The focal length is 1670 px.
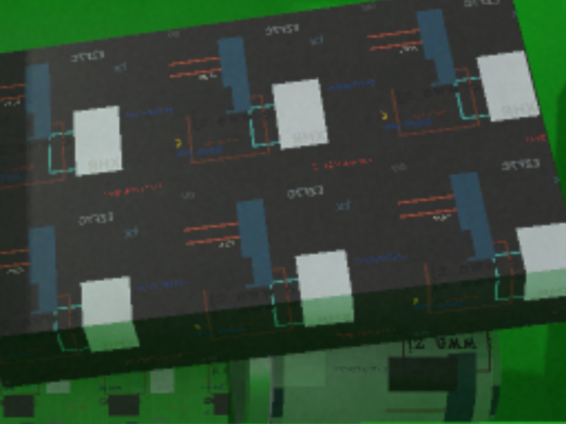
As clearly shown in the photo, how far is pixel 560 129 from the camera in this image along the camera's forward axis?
977 mm

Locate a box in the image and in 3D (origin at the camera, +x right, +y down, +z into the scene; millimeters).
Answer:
(268,188), at (-7, -12, 866)

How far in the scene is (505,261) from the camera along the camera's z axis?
83.3cm

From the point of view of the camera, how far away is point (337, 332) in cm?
86.0

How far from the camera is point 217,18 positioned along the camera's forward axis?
114.3 centimetres

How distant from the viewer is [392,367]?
0.917 meters
